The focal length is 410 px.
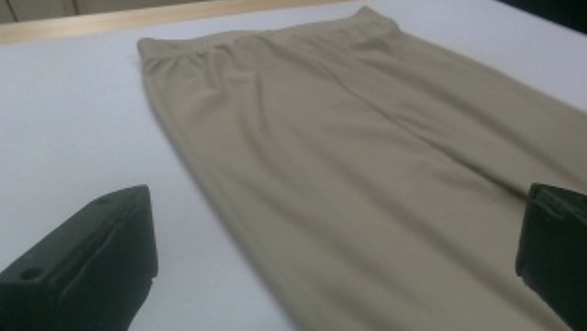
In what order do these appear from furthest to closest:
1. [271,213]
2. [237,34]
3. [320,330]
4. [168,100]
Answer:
1. [237,34]
2. [168,100]
3. [271,213]
4. [320,330]

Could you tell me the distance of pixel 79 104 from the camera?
0.279m

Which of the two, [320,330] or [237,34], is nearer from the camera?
[320,330]

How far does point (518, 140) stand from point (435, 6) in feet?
0.969

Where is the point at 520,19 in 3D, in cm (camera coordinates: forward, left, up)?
(53.5, -29.6, 19.0)

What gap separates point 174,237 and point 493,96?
0.976 feet

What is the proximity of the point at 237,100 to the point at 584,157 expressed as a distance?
261 mm

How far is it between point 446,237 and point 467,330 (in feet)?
0.176

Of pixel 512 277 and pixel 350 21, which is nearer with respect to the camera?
pixel 512 277

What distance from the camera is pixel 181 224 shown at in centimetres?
20.9

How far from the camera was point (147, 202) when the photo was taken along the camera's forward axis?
0.300 feet

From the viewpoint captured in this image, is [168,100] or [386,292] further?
[168,100]

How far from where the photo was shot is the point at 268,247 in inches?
8.04

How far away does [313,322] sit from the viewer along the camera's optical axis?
17.6 centimetres

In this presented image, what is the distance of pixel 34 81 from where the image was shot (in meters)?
0.293

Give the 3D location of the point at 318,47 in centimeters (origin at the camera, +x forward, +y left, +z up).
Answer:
(38.3, -2.4, 10.9)

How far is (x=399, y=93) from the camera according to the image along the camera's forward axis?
1.111 ft

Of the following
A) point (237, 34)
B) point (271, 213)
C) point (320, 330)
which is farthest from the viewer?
point (237, 34)

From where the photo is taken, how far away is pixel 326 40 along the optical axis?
0.398m

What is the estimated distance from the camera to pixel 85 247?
69 mm

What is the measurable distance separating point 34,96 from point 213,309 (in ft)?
0.680

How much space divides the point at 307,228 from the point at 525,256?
0.137m

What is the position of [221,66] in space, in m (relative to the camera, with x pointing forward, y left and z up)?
(0.330, 0.058, 0.079)
